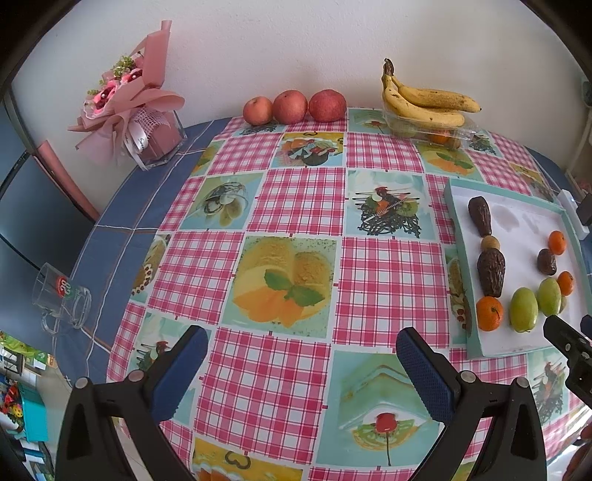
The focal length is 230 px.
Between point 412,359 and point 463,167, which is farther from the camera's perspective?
point 463,167

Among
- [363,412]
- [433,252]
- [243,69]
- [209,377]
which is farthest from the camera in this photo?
[243,69]

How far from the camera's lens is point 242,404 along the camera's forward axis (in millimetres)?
184

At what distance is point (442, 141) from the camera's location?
1.074 ft

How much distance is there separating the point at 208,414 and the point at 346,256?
230mm

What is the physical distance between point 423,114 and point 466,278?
11.18 inches

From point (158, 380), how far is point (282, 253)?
0.215 metres

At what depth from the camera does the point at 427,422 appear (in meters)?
0.149

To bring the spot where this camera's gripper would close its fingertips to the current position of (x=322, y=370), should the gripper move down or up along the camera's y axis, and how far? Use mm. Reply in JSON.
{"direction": "down", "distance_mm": 69}

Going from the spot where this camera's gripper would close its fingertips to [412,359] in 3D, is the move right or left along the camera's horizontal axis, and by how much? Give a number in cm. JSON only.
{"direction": "right", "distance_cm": 4.9}

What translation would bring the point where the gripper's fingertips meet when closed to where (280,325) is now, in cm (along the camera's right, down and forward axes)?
(-1.9, 3.2, 9.4)

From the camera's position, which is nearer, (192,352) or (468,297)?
(192,352)

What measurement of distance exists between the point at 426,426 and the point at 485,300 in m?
0.138

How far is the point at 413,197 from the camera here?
28.1 cm

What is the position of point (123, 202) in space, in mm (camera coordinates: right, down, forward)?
(-421, -139, 409)

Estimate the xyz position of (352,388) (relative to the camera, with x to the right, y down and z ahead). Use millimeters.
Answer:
(48, 118, 183)

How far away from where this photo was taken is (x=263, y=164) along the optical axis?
1.169 ft

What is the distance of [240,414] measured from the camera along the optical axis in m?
0.179

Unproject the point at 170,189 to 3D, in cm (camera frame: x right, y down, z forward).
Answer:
(-25.4, -14.0, 38.1)

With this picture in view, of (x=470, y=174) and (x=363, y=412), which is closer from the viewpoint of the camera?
(x=363, y=412)

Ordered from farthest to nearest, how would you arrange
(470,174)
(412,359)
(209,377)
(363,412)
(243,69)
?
1. (243,69)
2. (470,174)
3. (209,377)
4. (363,412)
5. (412,359)

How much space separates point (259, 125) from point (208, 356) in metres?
0.470

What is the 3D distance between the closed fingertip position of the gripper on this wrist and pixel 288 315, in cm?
10.2

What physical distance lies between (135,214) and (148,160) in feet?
0.584

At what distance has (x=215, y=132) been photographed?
475mm

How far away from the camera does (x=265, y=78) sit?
1.349 feet

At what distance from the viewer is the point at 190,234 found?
0.308 meters
